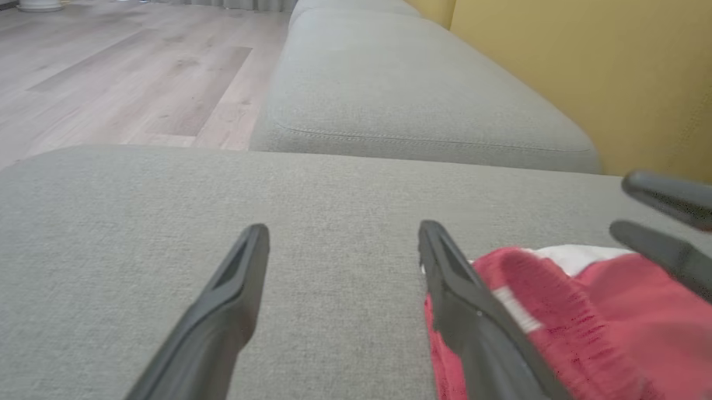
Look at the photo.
depth of the surface at column 452, row 259 (inches)	4
the surface at column 139, row 190 observed depth (inches)	12
depth at the surface at column 407, row 312 (inches)	9
the surface at column 86, row 245 camera depth (inches)	10
the surface at column 105, row 85 ↔ the surface at column 305, row 188 distance (inches)	62
the surface at column 105, row 85 depth (inches)	58
distance from camera to the surface at column 519, row 101 (inches)	27
the surface at column 305, row 188 depth value (inches)	13
